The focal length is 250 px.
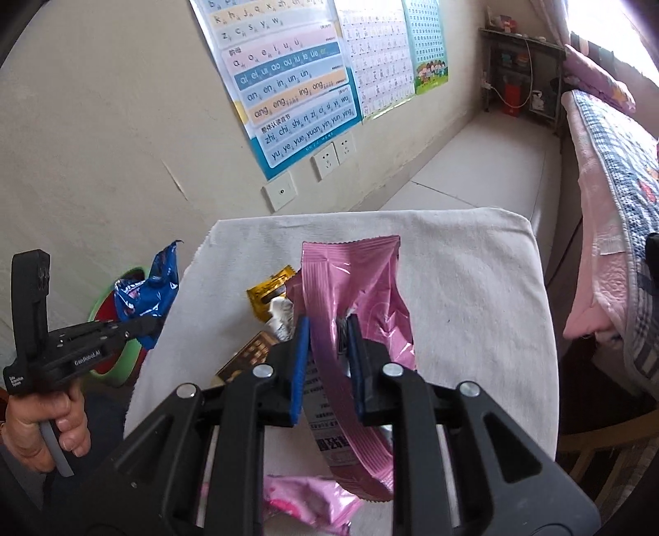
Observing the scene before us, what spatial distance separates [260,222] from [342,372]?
35.9 cm

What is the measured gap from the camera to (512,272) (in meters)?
0.251

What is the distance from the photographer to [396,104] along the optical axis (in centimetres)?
82.6

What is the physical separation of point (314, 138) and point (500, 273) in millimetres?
591

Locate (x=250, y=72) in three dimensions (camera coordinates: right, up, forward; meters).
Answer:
(-0.174, 0.418, 0.437)

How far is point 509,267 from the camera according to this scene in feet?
0.842

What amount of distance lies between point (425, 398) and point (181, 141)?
1.840ft

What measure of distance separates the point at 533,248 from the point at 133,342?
0.581 m

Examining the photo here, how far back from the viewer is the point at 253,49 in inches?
15.95

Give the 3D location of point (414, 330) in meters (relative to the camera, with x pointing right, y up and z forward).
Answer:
(0.091, -0.075, 0.248)

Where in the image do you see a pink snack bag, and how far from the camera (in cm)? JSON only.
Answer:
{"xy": [363, 280], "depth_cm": 13.2}

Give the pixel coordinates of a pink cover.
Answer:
(610, 206)

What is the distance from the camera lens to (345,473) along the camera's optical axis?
0.101 m

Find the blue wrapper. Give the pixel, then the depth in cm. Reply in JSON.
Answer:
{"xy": [142, 290], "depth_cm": 20.7}

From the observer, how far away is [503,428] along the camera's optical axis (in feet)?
0.148

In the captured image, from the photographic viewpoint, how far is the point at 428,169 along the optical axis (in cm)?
114.0

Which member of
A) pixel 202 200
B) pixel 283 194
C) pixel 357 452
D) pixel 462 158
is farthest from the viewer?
pixel 462 158

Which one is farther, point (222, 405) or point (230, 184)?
point (230, 184)

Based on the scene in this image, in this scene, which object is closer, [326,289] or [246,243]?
[326,289]

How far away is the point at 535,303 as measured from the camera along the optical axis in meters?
0.218

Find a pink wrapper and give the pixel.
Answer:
(305,499)
